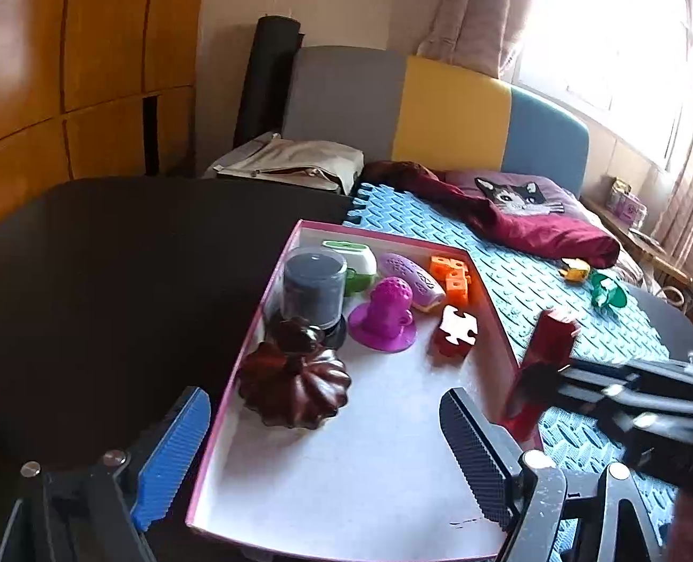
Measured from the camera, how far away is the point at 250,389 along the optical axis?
0.532 feet

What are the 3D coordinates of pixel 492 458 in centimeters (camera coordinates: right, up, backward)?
(4.1, -4.8, -7.3)

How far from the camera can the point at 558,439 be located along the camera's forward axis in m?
0.194

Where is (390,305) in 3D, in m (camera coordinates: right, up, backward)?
(0.032, -0.018, -0.237)

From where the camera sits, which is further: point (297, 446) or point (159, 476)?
point (297, 446)

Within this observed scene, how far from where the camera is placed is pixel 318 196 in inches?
20.55

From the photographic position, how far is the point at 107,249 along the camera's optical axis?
0.342m

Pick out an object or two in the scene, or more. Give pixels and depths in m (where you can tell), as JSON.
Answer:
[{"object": "yellow block", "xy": [574, 269], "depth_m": 0.410}, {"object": "green block", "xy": [607, 293]}]

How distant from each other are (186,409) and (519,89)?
1.288m

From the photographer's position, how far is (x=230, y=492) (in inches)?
5.42

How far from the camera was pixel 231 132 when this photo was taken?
1.275 metres

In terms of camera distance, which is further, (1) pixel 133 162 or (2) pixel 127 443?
(1) pixel 133 162

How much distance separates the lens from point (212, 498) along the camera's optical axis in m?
0.130

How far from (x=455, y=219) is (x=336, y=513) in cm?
47.0

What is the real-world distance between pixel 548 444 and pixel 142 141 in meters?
1.298

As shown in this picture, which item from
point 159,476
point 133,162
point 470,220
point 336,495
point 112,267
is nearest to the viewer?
point 159,476

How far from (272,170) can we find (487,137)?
743 mm

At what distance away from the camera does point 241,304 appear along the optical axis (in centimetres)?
29.4
